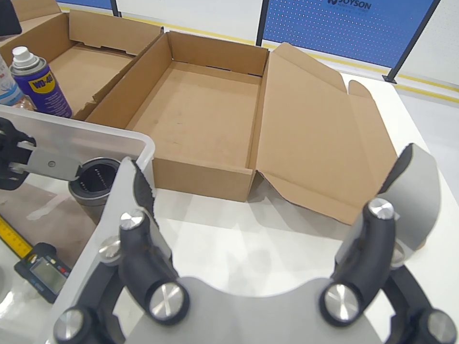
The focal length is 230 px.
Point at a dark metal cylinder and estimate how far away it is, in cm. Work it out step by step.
Pixel: (84, 189)
Edges: (82, 208), (100, 157)
Size in pixels = √((100 − 82)² + (208 − 157)²) = 54 px
Physical size ≈ 5.2 cm
Distance = focal length × physical size / size in pixels = 230 × 5.2 / 54 = 22.1 cm
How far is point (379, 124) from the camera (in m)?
0.467
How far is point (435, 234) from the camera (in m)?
0.321
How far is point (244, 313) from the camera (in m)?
0.057
